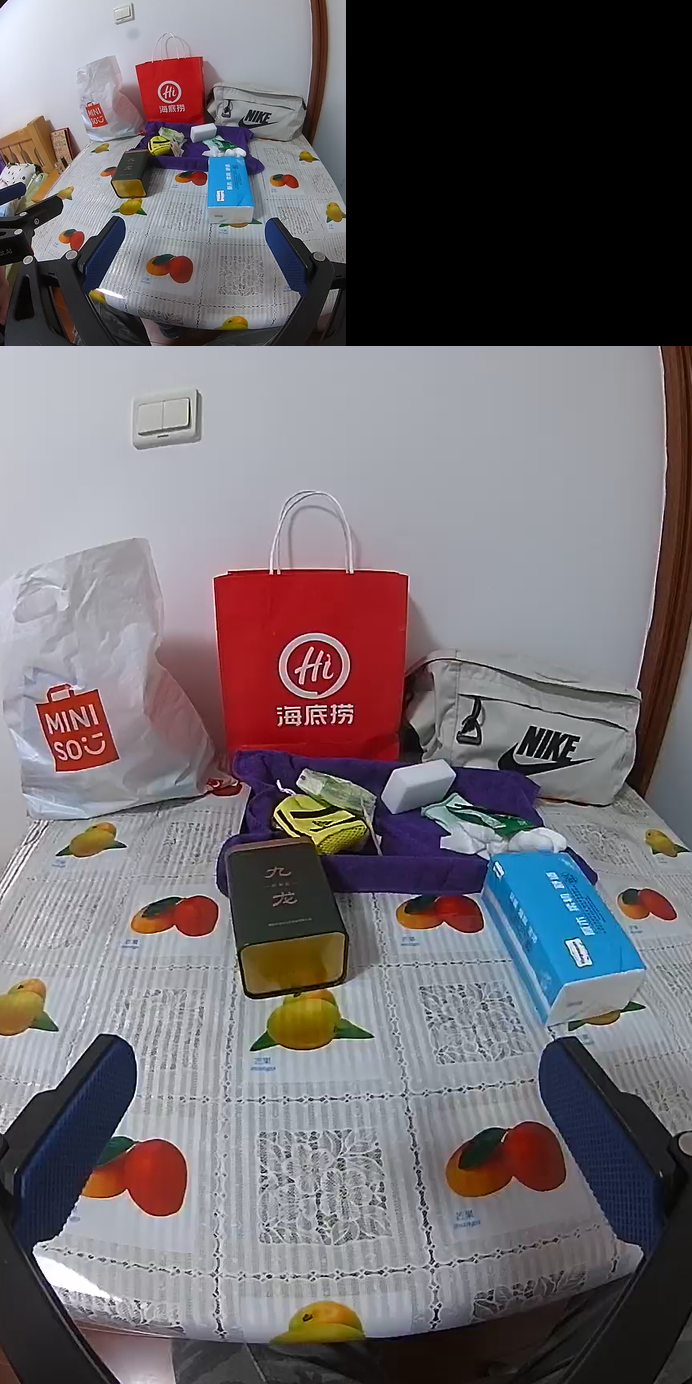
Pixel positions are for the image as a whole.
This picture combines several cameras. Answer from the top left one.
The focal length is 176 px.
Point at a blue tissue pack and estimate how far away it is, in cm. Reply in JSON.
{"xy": [229, 192], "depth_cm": 33.2}
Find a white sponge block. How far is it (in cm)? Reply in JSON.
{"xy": [203, 133], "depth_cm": 56.2}
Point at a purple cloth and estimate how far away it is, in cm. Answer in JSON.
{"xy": [192, 160], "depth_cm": 46.4}
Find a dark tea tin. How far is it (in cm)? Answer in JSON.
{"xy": [132, 176], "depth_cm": 38.1}
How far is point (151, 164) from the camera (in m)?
0.47
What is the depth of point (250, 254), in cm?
28.4
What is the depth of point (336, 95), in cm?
48.2
